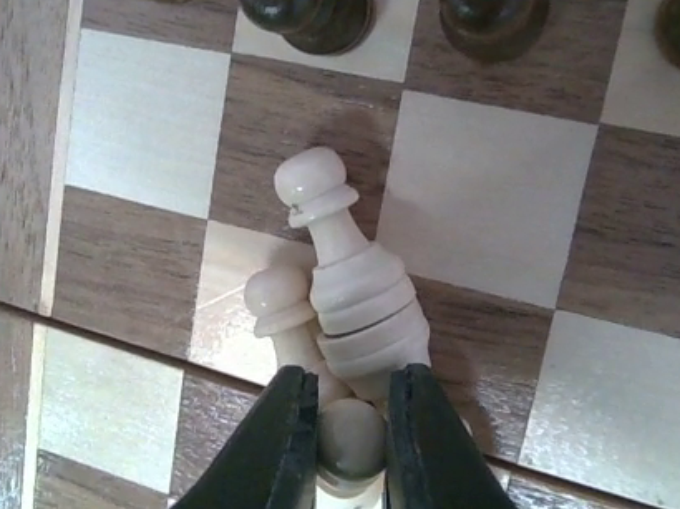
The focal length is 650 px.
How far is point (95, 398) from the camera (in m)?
0.13
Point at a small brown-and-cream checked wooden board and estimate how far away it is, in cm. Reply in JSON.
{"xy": [639, 241], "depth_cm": 9.9}
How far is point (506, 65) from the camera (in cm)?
10.0
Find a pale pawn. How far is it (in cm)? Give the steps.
Position in the image: (377, 332)
Edge pixels: (312, 287), (394, 256)
Size in the image = √((394 − 312)² + (287 − 256)²) = 88 px
Actual size ≈ 1.4 cm
Depth = focal length × actual size ÷ size in the image = 650 × 1.4 ÷ 88 = 10.3 cm
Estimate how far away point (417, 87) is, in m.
0.10
